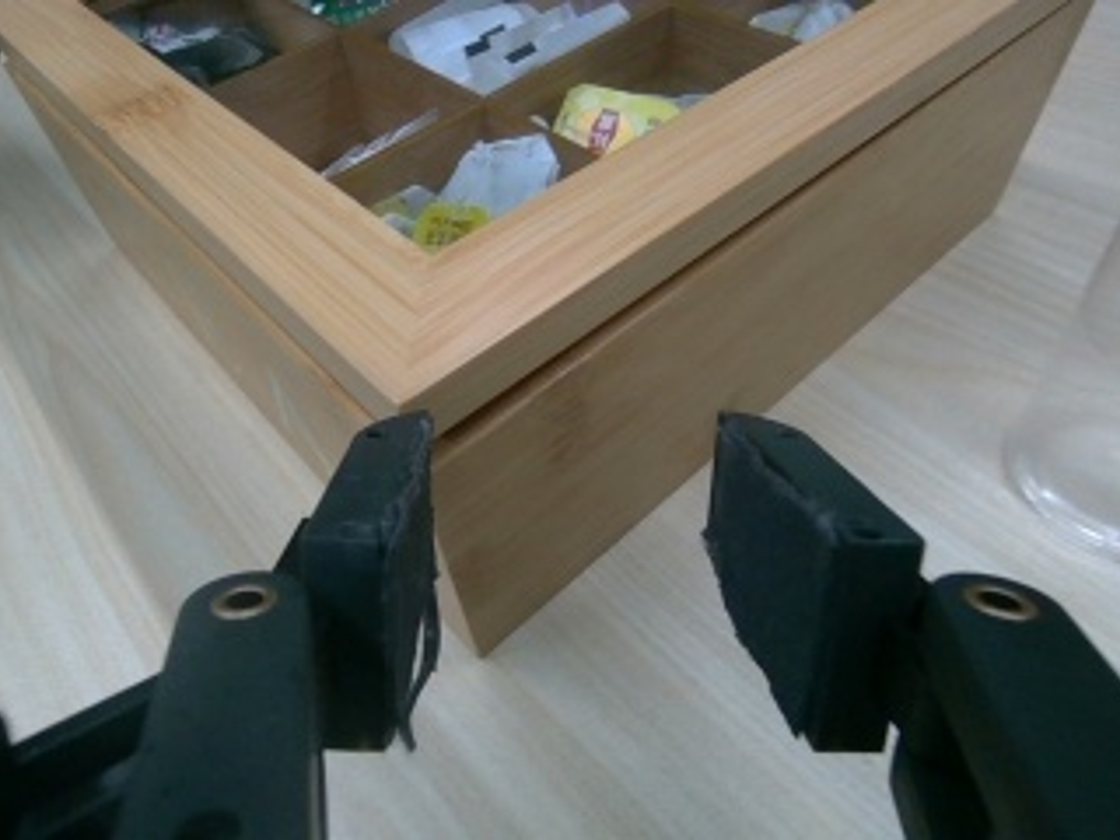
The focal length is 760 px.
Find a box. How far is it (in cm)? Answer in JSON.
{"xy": [638, 306], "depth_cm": 13.9}
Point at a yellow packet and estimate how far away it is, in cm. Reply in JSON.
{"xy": [607, 117], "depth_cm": 20.0}
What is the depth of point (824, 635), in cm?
7.1
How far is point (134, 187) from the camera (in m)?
0.184
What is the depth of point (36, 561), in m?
0.209
